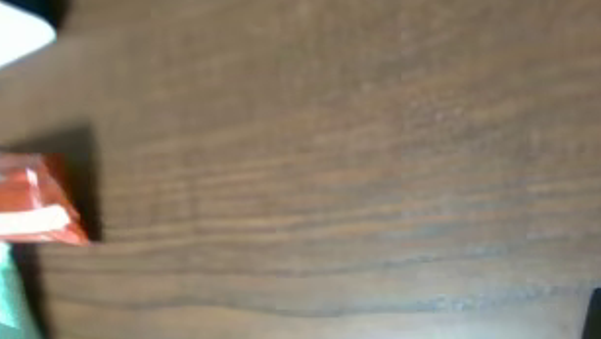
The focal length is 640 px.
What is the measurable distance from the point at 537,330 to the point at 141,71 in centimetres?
19.6

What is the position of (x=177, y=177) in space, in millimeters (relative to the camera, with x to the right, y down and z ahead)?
(-56, 3, 286)

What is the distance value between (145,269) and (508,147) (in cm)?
17.0

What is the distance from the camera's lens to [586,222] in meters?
0.218

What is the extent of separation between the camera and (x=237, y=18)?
0.267 metres

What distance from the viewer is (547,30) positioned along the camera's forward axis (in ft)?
0.712

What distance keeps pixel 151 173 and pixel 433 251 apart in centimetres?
13.2

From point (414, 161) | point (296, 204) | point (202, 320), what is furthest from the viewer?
point (202, 320)

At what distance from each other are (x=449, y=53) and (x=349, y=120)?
1.79 inches

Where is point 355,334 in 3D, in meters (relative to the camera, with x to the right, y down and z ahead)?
(0.021, 0.064, 0.255)

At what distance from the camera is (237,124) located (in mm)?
271

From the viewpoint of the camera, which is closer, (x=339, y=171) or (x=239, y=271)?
(x=339, y=171)

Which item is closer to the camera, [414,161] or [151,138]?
[414,161]

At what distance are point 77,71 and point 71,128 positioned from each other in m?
0.028

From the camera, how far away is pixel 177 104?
28.3cm

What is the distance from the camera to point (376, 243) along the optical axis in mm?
249

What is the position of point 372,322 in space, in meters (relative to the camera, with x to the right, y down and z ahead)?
(0.028, 0.059, 0.252)

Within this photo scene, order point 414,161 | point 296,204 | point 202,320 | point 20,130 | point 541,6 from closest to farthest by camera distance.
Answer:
point 541,6 < point 414,161 < point 296,204 < point 202,320 < point 20,130

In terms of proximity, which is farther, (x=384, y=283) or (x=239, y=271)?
(x=239, y=271)

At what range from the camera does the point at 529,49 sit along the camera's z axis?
22.0 centimetres

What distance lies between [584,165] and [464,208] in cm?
4.2

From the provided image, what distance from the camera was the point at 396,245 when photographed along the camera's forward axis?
0.807 ft

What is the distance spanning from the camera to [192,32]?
277mm
